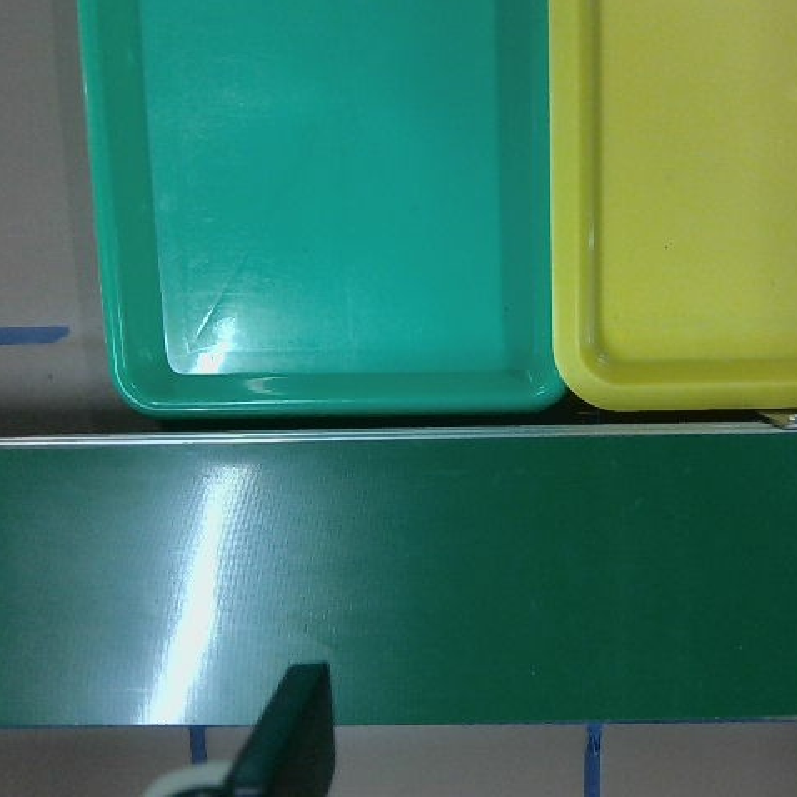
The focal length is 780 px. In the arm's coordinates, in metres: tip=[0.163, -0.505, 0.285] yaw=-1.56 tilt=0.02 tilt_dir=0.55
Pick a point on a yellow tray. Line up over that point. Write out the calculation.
Yellow tray: pixel (796, 175)
Going straight down, the gripper lands at: (536, 474)
Gap right in the image ≈ 0.146 m
Gap up in the image ≈ 0.150 m
Image right, in the arm's axes = (cos(yaw), sin(yaw)) = (cos(-1.56), sin(-1.56)) = (0.011, -1.000)
Image up, in the arm's axes = (-sin(yaw), cos(yaw)) = (1.000, 0.011)
Move = gap right * image right + gap up * image up = 0.146 * (0.011, -1.000) + 0.150 * (1.000, 0.011) = (0.152, -0.144) m
Goal = tip + move = (0.163, -0.505) + (0.152, -0.144) = (0.315, -0.649) m
Distance to move = sqrt(0.152^2 + (-0.144)^2) = 0.209 m
Lined up before moving (within 0.02 m)? 0.209 >= 0.02, so no
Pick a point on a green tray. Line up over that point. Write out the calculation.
Green tray: pixel (322, 180)
Going straight down, the gripper lands at: (536, 474)
Gap right in the image ≈ -0.113 m
Gap up in the image ≈ 0.154 m
Image right, in the arm's axes = (cos(yaw), sin(yaw)) = (cos(-1.56), sin(-1.56)) = (0.011, -1.000)
Image up, in the arm's axes = (-sin(yaw), cos(yaw)) = (1.000, 0.011)
Move = gap right * image right + gap up * image up = -0.113 * (0.011, -1.000) + 0.154 * (1.000, 0.011) = (0.153, 0.115) m
Goal = tip + move = (0.163, -0.505) + (0.153, 0.115) = (0.316, -0.390) m
Distance to move = sqrt(0.153^2 + 0.115^2) = 0.191 m
Lined up before moving (within 0.02 m)? 0.191 >= 0.02, so no
